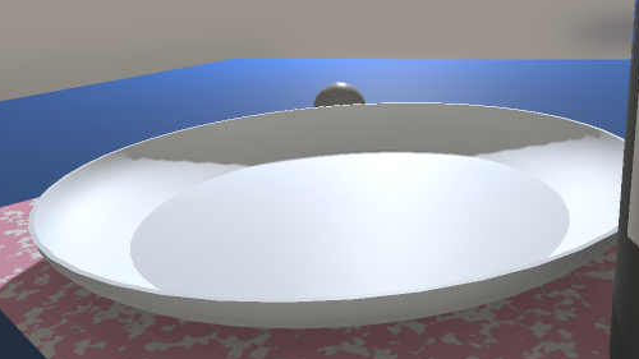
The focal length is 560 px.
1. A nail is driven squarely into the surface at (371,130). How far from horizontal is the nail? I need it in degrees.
57
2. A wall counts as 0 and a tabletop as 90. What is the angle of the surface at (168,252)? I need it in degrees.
90
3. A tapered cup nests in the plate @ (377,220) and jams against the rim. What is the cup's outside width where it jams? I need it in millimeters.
243
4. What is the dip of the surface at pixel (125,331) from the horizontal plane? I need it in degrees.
0
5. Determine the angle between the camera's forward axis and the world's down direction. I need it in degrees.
72
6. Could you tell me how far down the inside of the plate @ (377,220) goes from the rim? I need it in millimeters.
23
